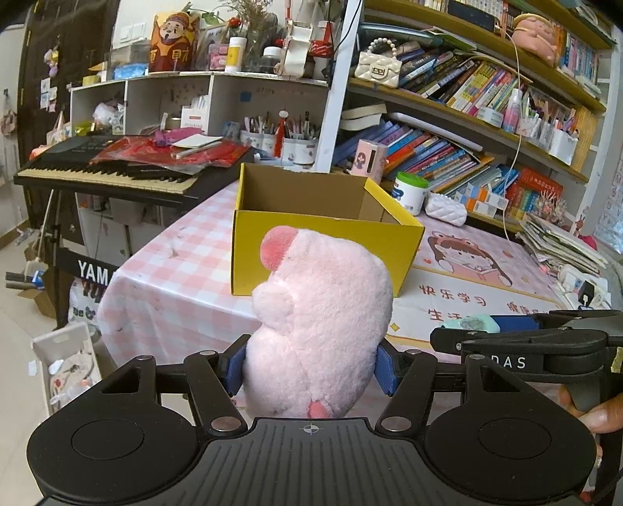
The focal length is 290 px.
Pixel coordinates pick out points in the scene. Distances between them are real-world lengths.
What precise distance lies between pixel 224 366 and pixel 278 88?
112.0cm

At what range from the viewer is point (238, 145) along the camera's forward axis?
78.5 centimetres

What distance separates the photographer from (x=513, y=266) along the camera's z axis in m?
0.625

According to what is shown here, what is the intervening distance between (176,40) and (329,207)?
0.802 meters

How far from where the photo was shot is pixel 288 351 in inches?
4.37

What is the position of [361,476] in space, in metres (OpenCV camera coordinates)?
(0.009, 0.039, 0.044)

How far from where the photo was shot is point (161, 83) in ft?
3.082

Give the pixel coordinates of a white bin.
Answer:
(66, 361)

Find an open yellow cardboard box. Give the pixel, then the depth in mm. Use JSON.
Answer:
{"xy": [337, 225], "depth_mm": 328}

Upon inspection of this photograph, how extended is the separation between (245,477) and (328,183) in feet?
1.678

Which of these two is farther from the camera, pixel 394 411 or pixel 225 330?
pixel 225 330

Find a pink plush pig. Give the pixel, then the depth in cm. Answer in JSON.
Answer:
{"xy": [323, 331], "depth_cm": 11.3}

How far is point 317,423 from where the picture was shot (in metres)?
0.061

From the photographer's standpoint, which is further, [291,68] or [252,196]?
[291,68]

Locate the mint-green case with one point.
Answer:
(469, 324)

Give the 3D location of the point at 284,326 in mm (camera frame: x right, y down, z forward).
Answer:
(-11, 23, 114)

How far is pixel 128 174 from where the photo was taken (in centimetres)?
60.0

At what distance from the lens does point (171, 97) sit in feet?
3.271

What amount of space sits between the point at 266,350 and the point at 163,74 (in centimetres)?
104.9

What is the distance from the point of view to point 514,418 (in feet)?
0.172

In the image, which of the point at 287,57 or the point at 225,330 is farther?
the point at 287,57

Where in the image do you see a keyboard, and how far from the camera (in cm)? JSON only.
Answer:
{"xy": [105, 171], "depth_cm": 63.9}
